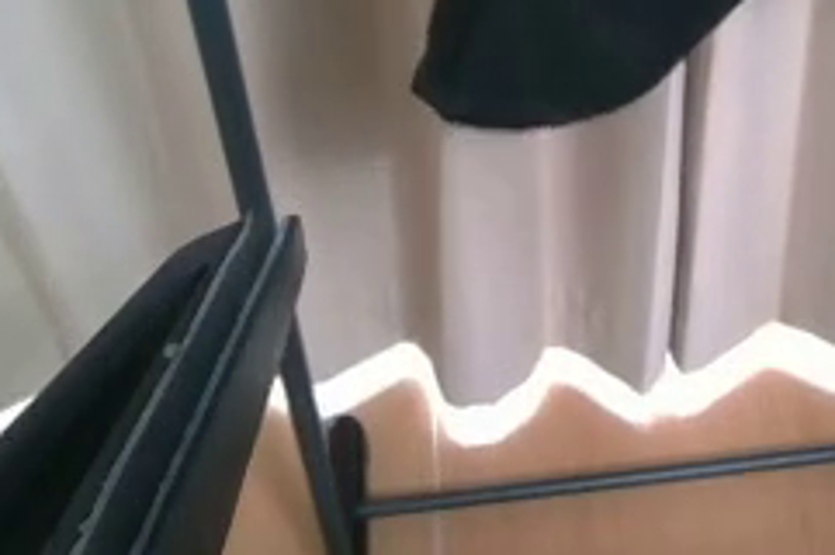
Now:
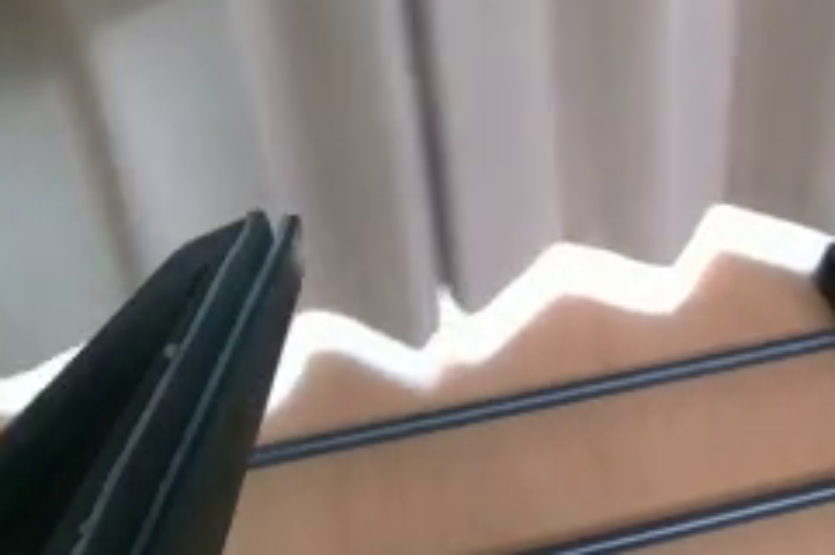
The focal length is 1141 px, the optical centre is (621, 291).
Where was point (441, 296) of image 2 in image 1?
[667, 357]
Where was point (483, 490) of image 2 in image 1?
[700, 539]
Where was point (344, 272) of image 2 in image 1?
[592, 323]
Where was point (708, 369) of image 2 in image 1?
out of view
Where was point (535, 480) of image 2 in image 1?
[745, 535]
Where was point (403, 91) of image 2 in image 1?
[672, 201]
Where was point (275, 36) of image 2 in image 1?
[569, 145]
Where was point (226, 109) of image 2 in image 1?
[521, 201]
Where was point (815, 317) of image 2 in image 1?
out of view
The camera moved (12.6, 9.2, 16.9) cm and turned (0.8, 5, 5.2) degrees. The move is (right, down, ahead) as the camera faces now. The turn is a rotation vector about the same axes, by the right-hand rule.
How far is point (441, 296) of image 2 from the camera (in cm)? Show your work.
In image 1: (667, 357)
Lens distortion: small
With the camera's turn undone = (667, 357) rotated by (-0.8, -5, -5.2) degrees = (574, 373)
Disparity in x = 574 - 441 = 133 px
Pixels from centre = 574 - 621 = -47 px
Depth = (focal length * move right - pixels from centre * move ahead) / disparity = (1141 * 12.6 - (-47) * 16.9) / 133 = (14376.6 - (-794.3)) / 133 = 15170.9 / 133 = 114.1 cm
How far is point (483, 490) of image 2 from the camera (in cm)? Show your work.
In image 1: (700, 539)
Lens distortion: small
With the camera's turn undone = (700, 539) rotated by (-0.8, -5, -5.2) degrees = (623, 551)
Disparity in x = 623 - 483 = 140 px
Pixels from centre = 623 - 621 = 2 px
Depth = (focal length * move right - pixels from centre * move ahead) / disparity = (1141 * 12.6 - 2 * 16.9) / 140 = (14376.6 - 33.8) / 140 = 14342.8 / 140 = 102.4 cm
